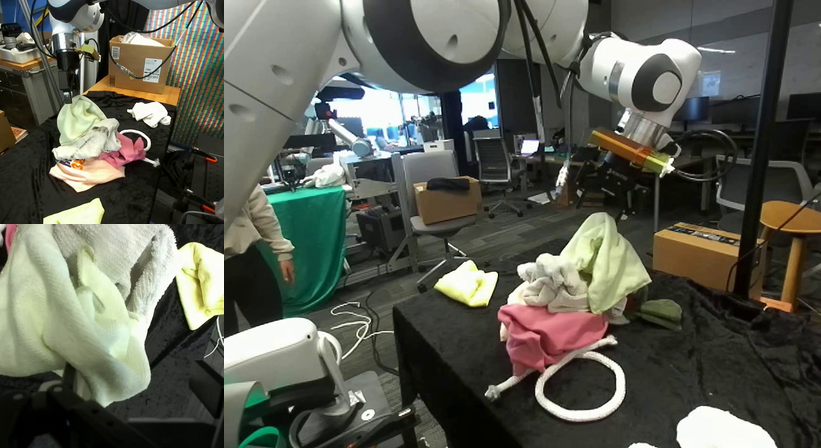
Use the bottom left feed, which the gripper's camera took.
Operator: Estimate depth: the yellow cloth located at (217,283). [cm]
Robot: Somewhere near 44.9 cm.
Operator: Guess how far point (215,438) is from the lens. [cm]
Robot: Around 7.8 cm.
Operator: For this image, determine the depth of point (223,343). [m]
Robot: It's 2.150 m away.
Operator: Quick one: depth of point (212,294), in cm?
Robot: The camera is 45.9 cm from point (212,294).
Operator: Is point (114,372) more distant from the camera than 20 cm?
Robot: No
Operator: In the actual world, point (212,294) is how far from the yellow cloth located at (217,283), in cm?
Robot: Looks like 2.3 cm.
